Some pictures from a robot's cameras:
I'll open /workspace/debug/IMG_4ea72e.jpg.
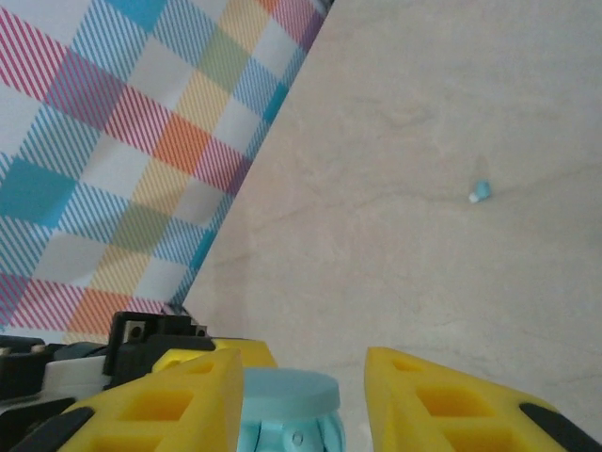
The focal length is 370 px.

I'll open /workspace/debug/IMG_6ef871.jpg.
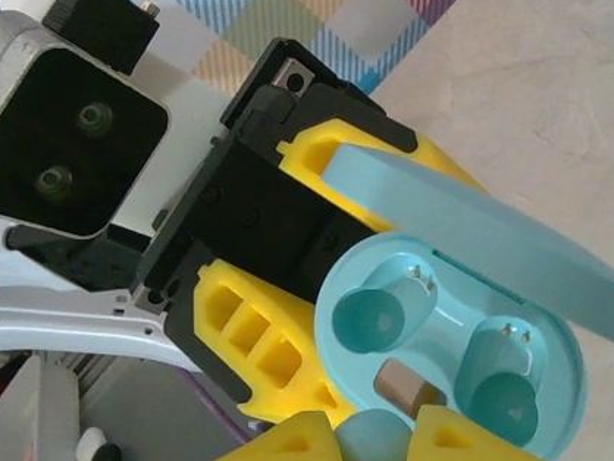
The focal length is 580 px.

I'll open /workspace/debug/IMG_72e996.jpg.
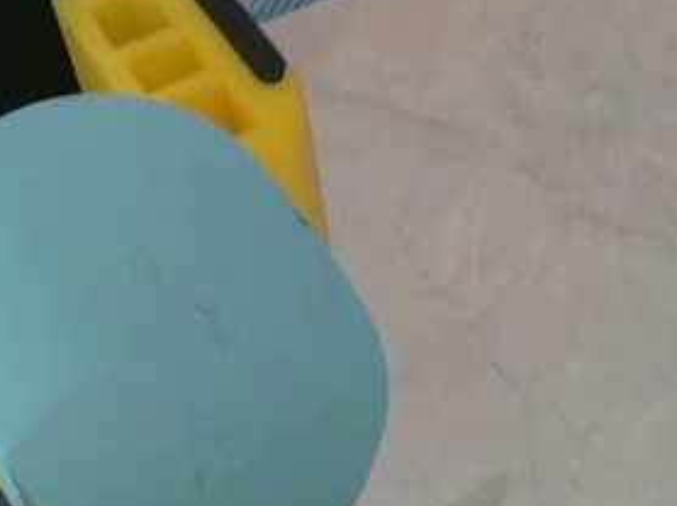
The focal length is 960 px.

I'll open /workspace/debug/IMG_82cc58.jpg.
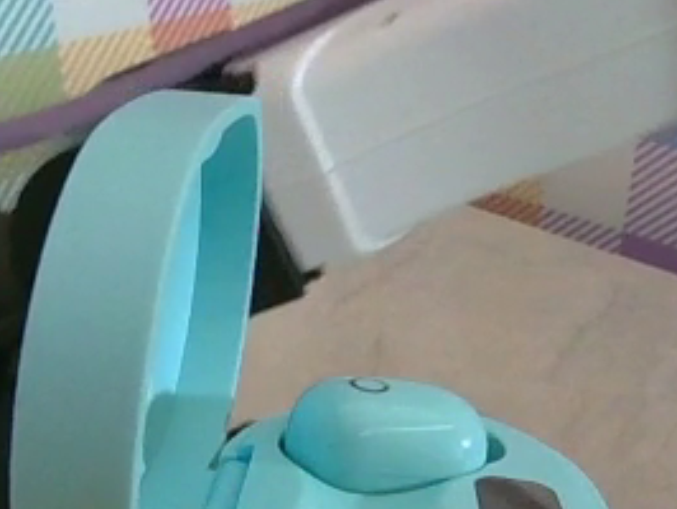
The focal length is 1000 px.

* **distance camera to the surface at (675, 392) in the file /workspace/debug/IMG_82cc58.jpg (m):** 0.641
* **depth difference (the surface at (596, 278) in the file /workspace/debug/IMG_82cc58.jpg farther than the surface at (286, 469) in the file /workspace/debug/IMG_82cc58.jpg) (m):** 0.695
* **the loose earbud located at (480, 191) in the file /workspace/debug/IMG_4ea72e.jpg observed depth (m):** 0.419
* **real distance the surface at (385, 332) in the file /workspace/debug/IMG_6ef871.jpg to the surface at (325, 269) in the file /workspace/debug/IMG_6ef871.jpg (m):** 0.059
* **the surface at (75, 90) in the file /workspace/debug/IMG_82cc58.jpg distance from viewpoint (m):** 0.791
